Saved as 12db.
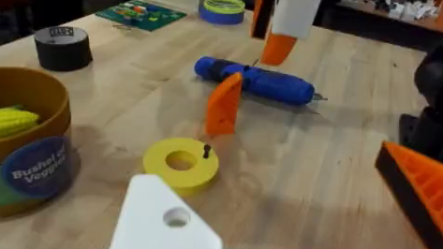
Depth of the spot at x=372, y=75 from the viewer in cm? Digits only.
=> 70.8
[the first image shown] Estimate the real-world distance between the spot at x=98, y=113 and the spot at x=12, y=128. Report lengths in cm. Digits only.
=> 15.3
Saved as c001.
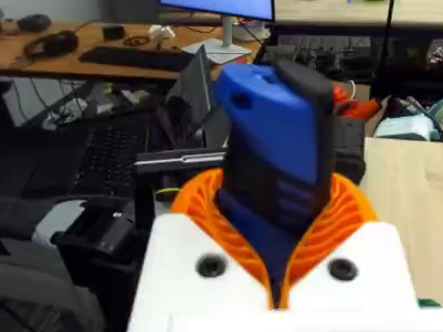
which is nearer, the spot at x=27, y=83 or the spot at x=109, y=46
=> spot at x=109, y=46
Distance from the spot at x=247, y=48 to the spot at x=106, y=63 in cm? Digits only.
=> 56.4
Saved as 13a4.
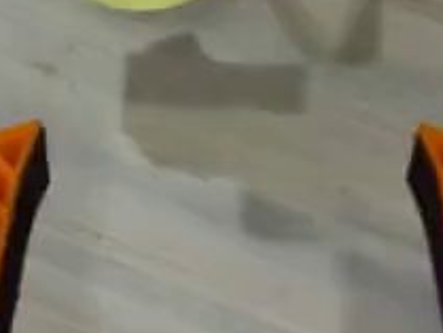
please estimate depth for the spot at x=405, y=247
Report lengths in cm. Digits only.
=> 32.7
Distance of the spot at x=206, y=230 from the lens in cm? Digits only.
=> 33.6
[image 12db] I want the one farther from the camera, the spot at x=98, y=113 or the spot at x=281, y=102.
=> spot at x=281, y=102
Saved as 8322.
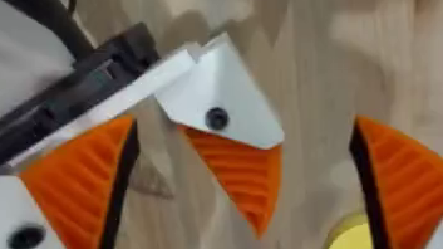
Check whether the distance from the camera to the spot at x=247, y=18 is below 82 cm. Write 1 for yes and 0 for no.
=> 1
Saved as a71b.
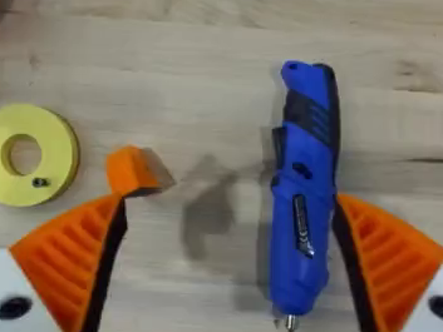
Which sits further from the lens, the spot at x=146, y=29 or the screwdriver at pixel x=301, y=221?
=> spot at x=146, y=29
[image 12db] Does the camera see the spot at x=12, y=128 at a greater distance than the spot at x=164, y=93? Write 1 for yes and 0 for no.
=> 0
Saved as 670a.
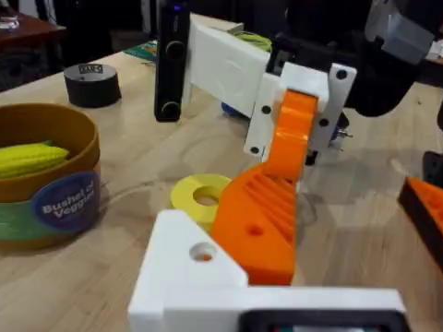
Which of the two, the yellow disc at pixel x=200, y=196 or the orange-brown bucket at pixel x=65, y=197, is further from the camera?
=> yellow disc
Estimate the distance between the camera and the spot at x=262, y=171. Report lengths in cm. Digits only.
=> 19.1
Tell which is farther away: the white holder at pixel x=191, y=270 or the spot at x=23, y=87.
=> spot at x=23, y=87
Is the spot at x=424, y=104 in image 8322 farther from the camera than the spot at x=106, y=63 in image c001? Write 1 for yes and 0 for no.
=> 0
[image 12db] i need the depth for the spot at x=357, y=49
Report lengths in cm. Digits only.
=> 82.5
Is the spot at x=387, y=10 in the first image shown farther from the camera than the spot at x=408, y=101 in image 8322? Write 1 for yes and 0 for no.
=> 1
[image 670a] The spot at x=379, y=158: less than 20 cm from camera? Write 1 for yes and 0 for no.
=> 0
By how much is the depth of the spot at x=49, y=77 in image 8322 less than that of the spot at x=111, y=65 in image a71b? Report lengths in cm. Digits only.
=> 22.4
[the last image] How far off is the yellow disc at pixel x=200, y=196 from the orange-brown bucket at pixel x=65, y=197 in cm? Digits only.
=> 15.5
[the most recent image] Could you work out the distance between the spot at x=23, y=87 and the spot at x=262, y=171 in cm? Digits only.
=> 59.3
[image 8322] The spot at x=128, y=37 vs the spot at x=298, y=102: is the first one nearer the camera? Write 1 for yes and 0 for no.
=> 1
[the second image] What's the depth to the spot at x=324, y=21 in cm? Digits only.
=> 202.4
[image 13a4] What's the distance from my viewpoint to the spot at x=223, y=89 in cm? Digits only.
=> 31.4
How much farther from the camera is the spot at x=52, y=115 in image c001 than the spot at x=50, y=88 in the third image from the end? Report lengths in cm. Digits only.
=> 265.8
